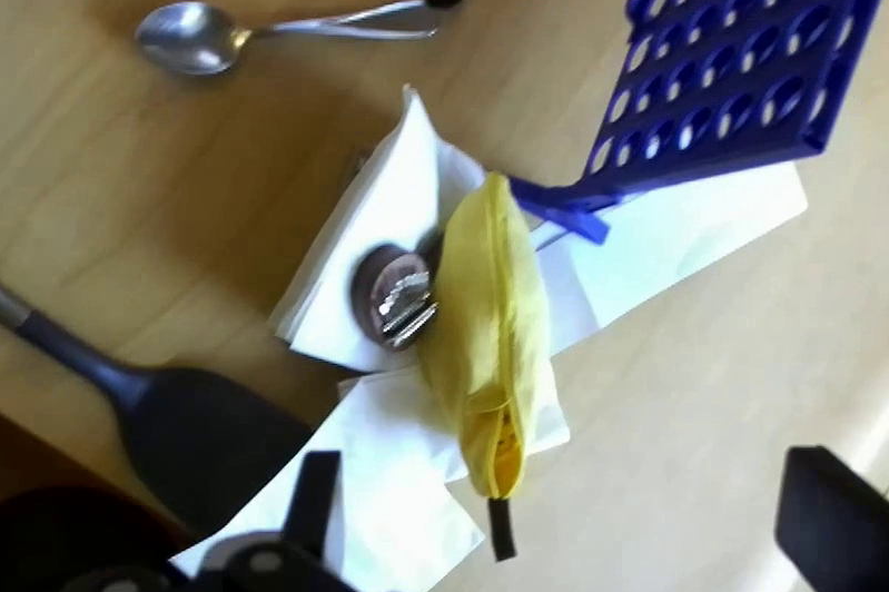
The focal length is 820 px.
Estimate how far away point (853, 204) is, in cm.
67.5
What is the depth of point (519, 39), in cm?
57.1
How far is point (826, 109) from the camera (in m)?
0.357
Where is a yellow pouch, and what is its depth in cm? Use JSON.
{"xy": [490, 305], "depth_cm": 51.6}
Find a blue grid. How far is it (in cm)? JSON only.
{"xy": [725, 92], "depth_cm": 41.8}
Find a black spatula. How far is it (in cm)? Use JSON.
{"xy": [203, 437], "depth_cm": 50.2}
